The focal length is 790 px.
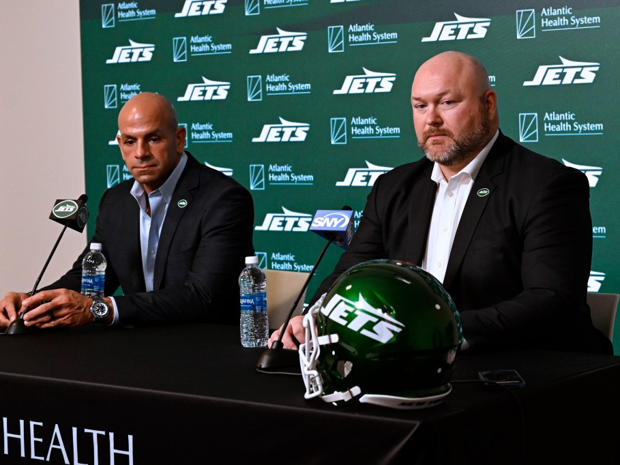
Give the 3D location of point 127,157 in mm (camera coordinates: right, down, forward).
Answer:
(-675, -277, 2921)

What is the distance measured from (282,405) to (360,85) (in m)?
3.16

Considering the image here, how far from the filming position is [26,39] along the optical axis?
5420mm

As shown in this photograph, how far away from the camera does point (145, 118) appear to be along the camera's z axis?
2872mm

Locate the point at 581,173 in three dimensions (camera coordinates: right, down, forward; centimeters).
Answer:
(79, -17, 227)

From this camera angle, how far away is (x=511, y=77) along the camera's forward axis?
3942mm

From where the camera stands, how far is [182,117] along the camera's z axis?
4.88m

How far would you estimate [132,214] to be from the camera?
293cm

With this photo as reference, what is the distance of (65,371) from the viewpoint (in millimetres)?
1758

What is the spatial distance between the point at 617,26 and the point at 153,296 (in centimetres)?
253

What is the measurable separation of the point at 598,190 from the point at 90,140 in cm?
319

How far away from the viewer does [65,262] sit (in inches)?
211

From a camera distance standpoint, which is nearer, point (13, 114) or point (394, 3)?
point (394, 3)

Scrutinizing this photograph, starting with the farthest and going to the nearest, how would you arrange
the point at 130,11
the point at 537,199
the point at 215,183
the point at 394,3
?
1. the point at 130,11
2. the point at 394,3
3. the point at 215,183
4. the point at 537,199

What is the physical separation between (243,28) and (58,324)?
281 centimetres

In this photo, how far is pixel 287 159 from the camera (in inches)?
180

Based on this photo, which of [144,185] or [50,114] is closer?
[144,185]

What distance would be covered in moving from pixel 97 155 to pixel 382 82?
2013 millimetres

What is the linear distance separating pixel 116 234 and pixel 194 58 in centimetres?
215

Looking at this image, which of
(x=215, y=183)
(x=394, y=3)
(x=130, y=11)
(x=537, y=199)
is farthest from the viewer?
(x=130, y=11)

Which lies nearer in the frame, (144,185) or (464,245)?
(464,245)

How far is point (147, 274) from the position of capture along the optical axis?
9.51 feet

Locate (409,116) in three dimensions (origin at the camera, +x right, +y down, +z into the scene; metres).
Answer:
(0.53, -0.62, 4.22)
